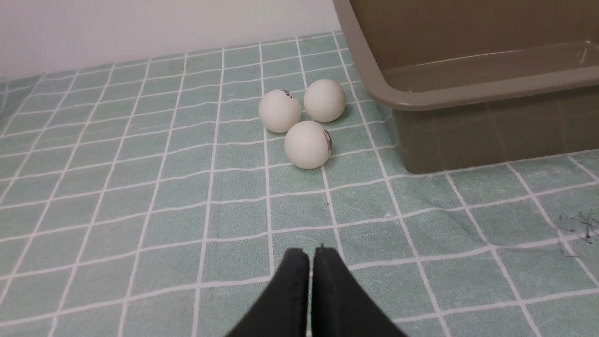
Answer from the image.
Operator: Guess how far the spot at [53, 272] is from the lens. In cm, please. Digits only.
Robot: 29.8
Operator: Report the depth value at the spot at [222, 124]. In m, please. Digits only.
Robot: 0.419
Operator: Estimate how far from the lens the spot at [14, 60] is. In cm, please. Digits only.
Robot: 53.5
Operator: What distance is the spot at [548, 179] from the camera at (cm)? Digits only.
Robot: 31.5
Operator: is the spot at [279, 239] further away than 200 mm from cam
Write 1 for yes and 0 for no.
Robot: 1
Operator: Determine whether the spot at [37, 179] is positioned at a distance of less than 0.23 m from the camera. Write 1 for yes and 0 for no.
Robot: 0
